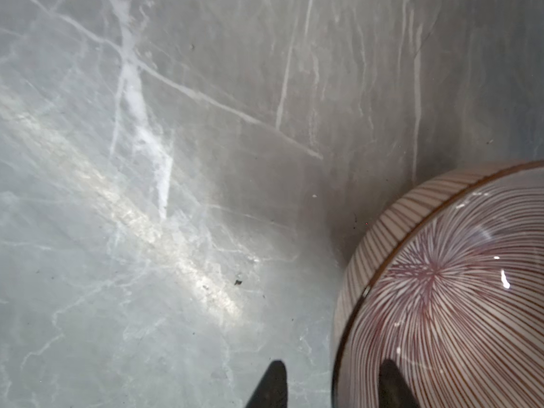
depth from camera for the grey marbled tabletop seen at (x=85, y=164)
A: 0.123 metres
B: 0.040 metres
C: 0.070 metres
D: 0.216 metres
A: 0.123 metres
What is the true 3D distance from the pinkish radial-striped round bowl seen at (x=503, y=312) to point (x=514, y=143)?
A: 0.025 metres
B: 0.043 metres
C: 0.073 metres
C: 0.073 metres
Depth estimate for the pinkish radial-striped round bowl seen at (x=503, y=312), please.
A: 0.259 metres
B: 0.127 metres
B: 0.127 metres
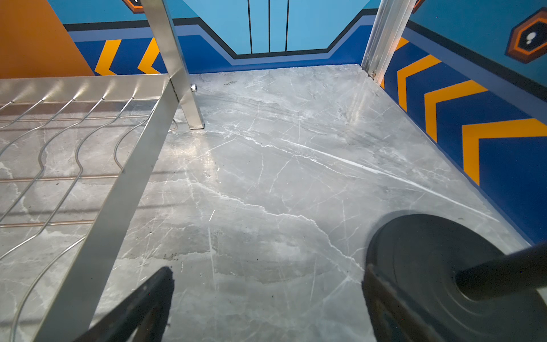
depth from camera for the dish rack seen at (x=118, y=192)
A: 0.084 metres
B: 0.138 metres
B: 0.138 metres
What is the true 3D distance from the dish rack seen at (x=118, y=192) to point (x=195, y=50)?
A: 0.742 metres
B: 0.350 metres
B: 0.350 metres
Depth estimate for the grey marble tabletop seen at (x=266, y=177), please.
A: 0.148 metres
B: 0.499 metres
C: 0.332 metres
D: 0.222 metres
D: 0.222 metres
